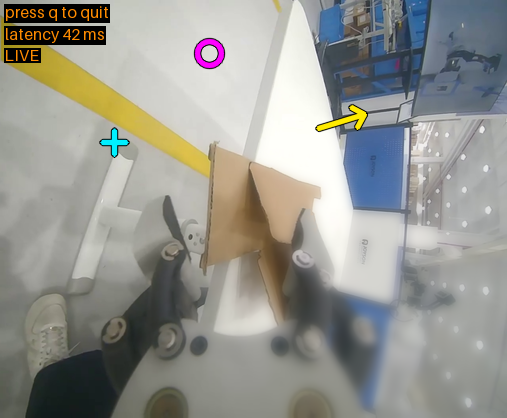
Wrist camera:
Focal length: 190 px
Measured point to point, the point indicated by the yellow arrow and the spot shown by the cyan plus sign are 3576 mm apart.
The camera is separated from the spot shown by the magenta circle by 866 mm.
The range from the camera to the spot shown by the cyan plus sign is 585 mm.
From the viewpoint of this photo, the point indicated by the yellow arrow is 2916 mm away.
